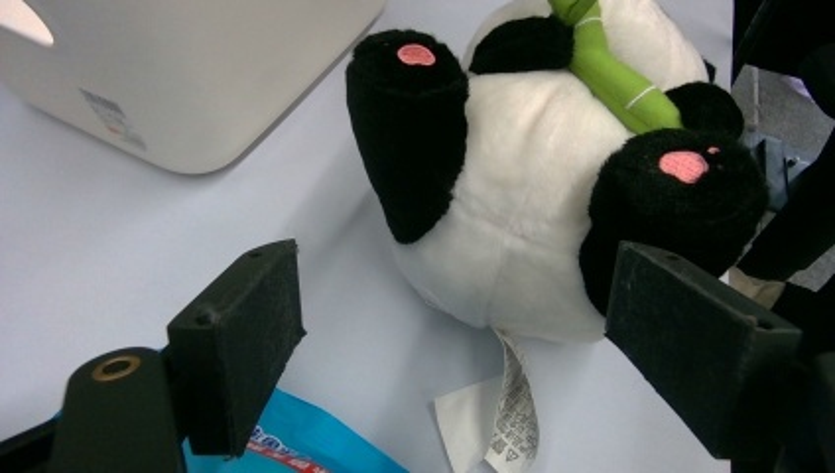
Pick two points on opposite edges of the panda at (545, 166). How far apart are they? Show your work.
Actual span: about 14.5 cm
Endpoints: (387, 219), (733, 104)
Apparent span = sqrt((733 - 387)^2 + (219 - 104)^2) = 365 px
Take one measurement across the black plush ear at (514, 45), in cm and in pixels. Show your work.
Actual span: about 4.3 cm
Endpoints: (476, 48), (572, 41)
Apparent span = sqrt((572 - 476)^2 + (48 - 41)^2) = 96 px
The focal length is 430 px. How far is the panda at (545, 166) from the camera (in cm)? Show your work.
Depth = focal length * actual span / apparent span = 430 * 14.5 / 365 = 17.1 cm
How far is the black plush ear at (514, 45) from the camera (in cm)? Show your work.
Depth = focal length * actual span / apparent span = 430 * 4.3 / 96 = 19.3 cm
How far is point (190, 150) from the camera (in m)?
0.235
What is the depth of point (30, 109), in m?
0.281
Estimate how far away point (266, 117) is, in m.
0.273
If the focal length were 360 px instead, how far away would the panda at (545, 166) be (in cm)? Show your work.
Depth = focal length * actual span / apparent span = 360 * 14.5 / 365 = 14.3 cm
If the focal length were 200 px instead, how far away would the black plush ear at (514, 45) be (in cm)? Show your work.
Depth = focal length * actual span / apparent span = 200 * 4.3 / 96 = 9.0 cm
